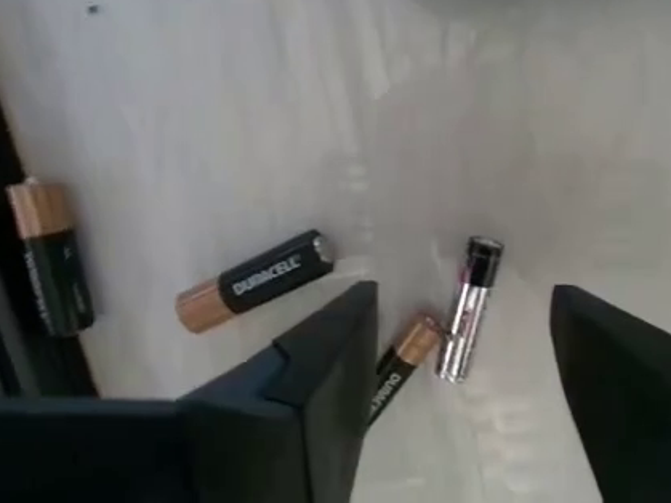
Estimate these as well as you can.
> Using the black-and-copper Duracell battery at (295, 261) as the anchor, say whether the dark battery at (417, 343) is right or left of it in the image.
Right
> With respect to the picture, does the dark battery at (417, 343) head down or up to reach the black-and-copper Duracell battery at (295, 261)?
Up
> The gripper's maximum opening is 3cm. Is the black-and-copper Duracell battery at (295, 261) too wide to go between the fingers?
Nope
